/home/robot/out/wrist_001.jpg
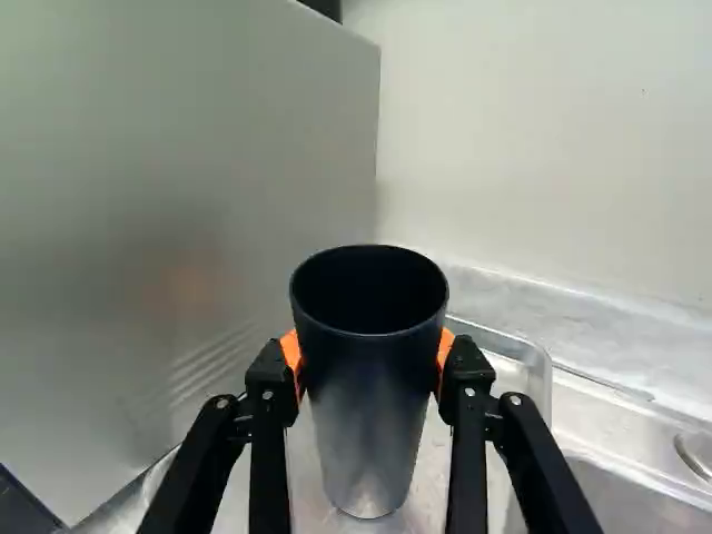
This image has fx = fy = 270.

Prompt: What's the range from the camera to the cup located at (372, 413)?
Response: The cup located at (372, 413) lies at roughly 4.7 inches from the camera.

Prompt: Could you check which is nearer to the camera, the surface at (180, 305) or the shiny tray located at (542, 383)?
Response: In the depth comparison of the surface at (180, 305) and the shiny tray located at (542, 383), the closer one is the surface at (180, 305).

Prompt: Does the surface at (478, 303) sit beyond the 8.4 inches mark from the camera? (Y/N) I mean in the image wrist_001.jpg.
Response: Y

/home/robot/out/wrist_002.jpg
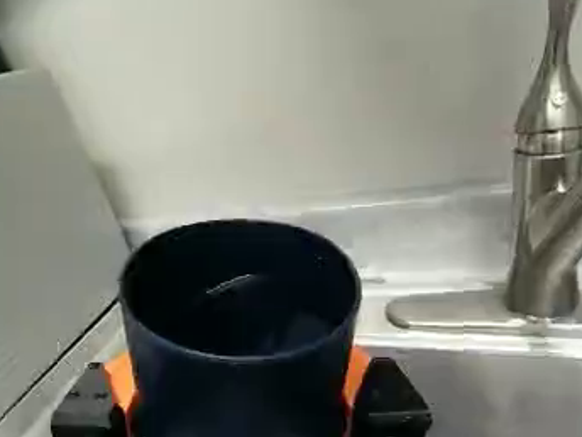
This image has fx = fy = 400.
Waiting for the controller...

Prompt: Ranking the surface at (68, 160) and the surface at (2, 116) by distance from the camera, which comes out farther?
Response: Of the pair the surface at (68, 160) and the surface at (2, 116), the one farther out is the surface at (68, 160).

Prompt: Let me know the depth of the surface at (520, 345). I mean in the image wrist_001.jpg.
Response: Relative to the camera, the surface at (520, 345) sits at a depth of 12.5 inches.

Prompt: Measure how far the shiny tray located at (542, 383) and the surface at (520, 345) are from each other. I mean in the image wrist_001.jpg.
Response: Between the shiny tray located at (542, 383) and the surface at (520, 345), the distance is 2.2 inches.

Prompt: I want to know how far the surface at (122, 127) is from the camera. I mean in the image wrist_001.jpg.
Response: The estimated depth of the surface at (122, 127) from the camera is 4.9 inches.

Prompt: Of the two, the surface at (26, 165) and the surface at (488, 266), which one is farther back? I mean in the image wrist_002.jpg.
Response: Looking at the surface at (26, 165) and the surface at (488, 266), the one further back is the surface at (488, 266).

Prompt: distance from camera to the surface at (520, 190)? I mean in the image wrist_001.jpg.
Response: The estimated depth of the surface at (520, 190) from the camera is 12.4 inches.

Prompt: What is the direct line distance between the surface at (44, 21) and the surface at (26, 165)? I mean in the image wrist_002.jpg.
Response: The Euclidean distance from the surface at (44, 21) to the surface at (26, 165) measures 8.5 inches.

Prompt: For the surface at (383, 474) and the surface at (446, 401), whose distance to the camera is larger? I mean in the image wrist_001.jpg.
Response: Comparing the surface at (446, 401) and the surface at (383, 474), the more distant object is the surface at (383, 474).

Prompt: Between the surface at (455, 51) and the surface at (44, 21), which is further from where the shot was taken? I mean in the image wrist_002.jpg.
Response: Comparing the surface at (44, 21) with the surface at (455, 51), the object at greater depth is the surface at (44, 21).

